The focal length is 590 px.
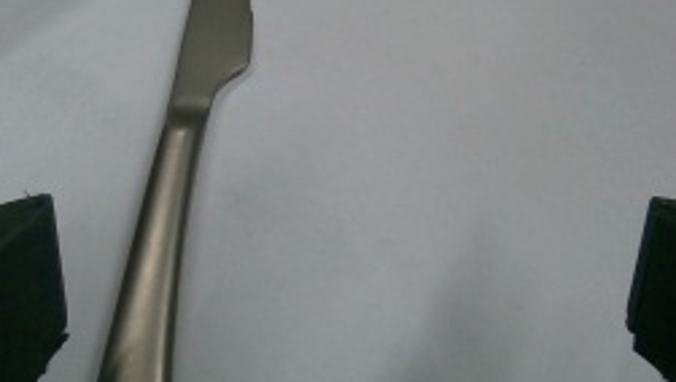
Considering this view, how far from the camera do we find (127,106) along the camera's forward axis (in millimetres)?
157

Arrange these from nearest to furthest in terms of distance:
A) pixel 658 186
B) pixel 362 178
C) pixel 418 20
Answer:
pixel 362 178 → pixel 658 186 → pixel 418 20

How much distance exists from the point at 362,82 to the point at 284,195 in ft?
0.17

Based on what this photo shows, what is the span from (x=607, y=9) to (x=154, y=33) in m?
0.17

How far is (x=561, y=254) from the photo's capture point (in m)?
0.16

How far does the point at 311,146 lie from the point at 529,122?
0.235 feet

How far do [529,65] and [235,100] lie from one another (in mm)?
103

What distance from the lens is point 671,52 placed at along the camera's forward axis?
0.23m

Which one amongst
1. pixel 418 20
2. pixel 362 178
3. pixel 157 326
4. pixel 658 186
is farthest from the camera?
pixel 418 20

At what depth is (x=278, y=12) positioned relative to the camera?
194 millimetres

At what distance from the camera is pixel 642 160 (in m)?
0.19

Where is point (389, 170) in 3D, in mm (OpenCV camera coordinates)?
(14, -6, 163)

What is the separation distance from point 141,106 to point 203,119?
0.02 meters

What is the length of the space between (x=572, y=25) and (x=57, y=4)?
18.1 cm

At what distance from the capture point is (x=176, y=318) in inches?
4.91

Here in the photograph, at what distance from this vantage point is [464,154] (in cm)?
17.2

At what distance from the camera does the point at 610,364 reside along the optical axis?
0.463ft

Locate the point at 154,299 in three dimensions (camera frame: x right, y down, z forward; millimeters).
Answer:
(-40, 24, 125)

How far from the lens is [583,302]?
0.15 meters

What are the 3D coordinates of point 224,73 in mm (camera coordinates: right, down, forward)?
(-33, -35, 169)

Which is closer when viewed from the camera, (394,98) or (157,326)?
(157,326)

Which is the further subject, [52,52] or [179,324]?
[52,52]

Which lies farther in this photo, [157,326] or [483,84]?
[483,84]
